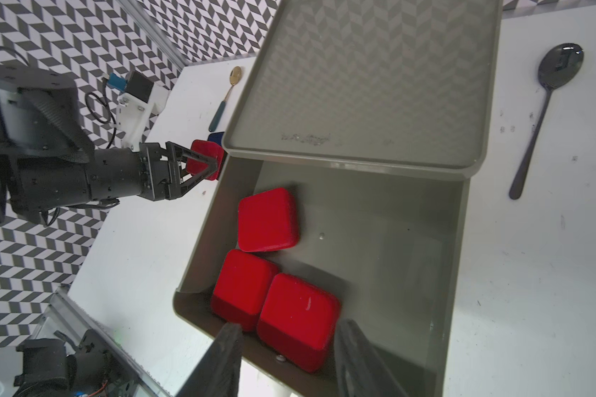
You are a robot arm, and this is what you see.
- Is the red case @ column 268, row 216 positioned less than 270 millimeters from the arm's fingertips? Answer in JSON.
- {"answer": true}
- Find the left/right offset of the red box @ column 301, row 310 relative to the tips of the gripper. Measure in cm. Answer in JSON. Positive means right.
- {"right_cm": 1.6}
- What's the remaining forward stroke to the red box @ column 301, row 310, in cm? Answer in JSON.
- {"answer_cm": 6.8}
